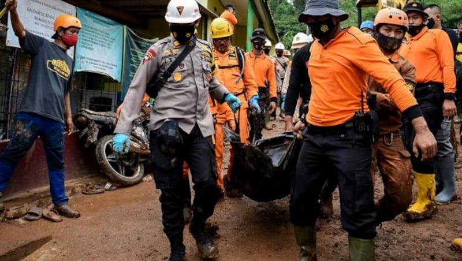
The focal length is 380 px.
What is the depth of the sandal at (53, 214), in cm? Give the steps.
Edges: (42, 211), (62, 219)
True size ≈ 24.3 cm
Apparent size = √((62 − 42)² + (219 − 211)²) = 22 px
Depth = focal length × true size / apparent size = 380 × 24.3 / 22 = 419.7 cm
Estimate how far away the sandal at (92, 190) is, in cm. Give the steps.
Edges: (81, 191), (104, 189)
True size ≈ 32.3 cm
Apparent size = √((104 − 81)² + (191 − 189)²) = 23 px
Depth = focal length × true size / apparent size = 380 × 32.3 / 23 = 533.7 cm
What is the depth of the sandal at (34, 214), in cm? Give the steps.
Edges: (23, 216), (42, 216)
True size ≈ 20.3 cm
Apparent size = 42 − 23 = 19 px
Depth = focal length × true size / apparent size = 380 × 20.3 / 19 = 406.0 cm
